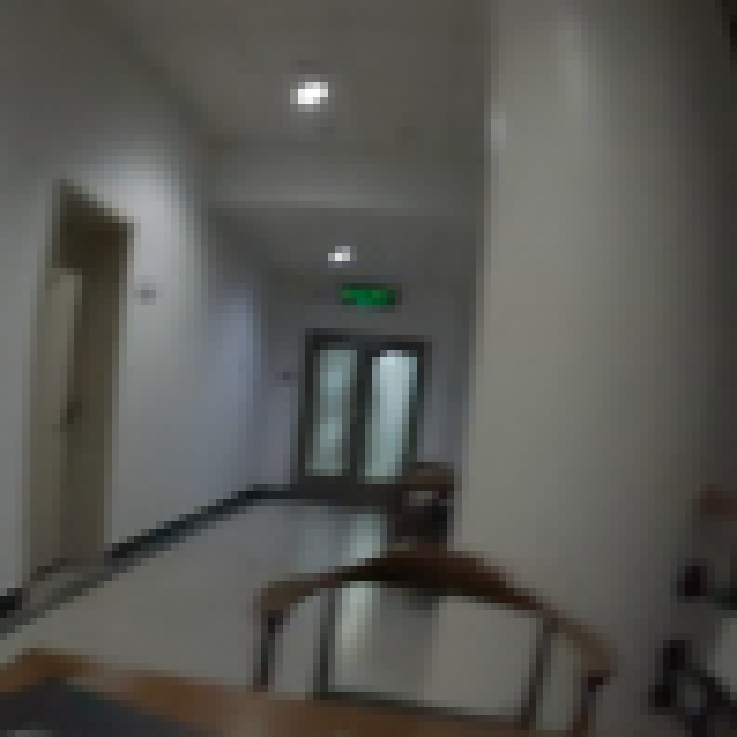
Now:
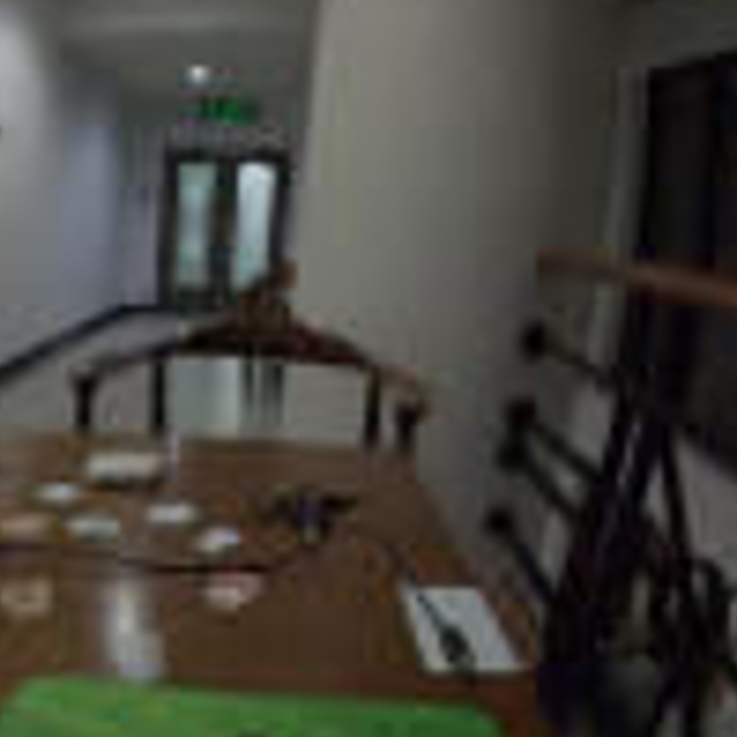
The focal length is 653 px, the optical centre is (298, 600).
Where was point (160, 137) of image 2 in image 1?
[302, 317]
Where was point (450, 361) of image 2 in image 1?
[612, 601]
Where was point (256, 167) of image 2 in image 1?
[395, 356]
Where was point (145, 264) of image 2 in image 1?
[282, 446]
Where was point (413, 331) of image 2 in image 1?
[578, 569]
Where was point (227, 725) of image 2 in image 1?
out of view
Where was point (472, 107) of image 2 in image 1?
[643, 333]
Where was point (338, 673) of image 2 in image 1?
out of view
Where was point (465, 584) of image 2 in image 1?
out of view
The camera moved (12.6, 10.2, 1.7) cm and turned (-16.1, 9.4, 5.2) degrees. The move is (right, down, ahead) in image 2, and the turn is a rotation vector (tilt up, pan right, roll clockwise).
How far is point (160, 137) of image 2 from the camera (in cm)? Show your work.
Same point in image 1: (302, 317)
Lens distortion: too large to triangulate
Estimated depth: about 548.4 cm
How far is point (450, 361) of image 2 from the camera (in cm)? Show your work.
Same point in image 1: (612, 601)
Lens distortion: too large to triangulate
Estimated depth: about 144.8 cm
